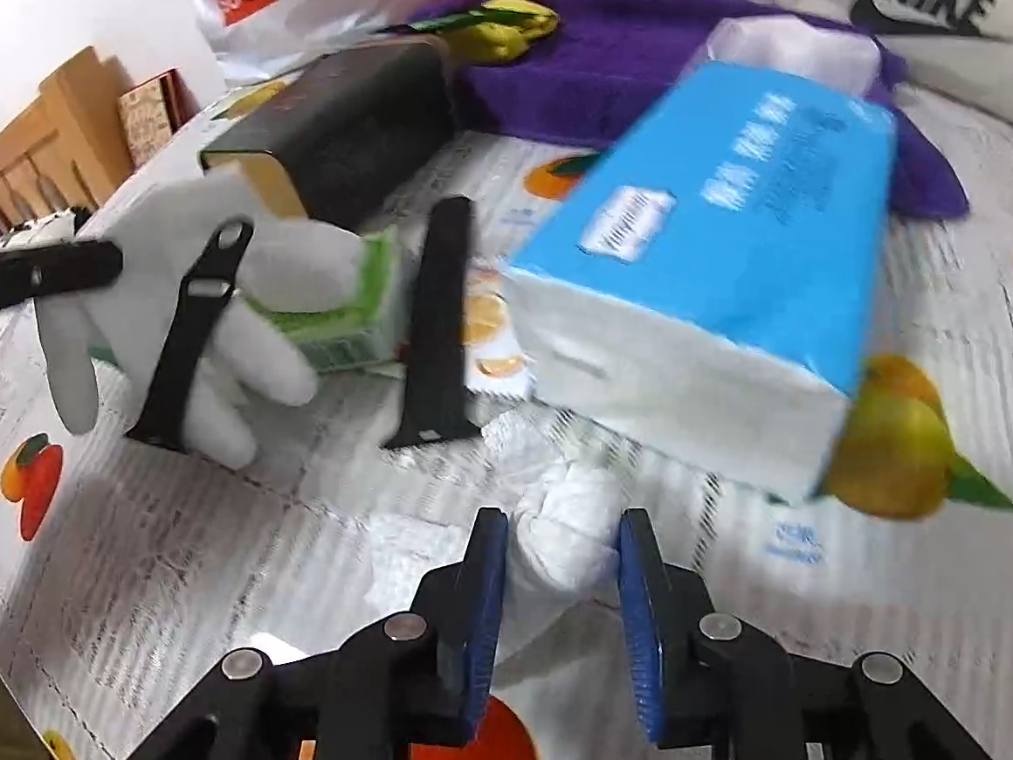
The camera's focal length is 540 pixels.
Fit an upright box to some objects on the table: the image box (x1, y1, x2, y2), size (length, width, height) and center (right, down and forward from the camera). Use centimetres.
- blue tissue pack: [508, 62, 895, 502]; [13.9, 8.2, 5.9]; [7.4, -4.5, 15.3] cm

